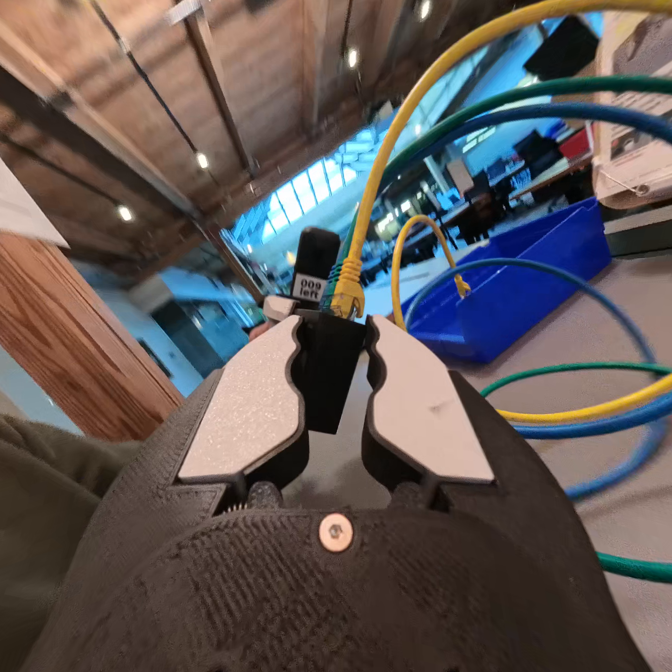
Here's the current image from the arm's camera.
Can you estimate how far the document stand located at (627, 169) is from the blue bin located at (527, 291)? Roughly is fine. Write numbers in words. sixteen centimetres
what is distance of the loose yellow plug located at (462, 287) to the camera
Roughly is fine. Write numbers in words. thirty-eight centimetres
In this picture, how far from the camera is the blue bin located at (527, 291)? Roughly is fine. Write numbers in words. thirty-nine centimetres
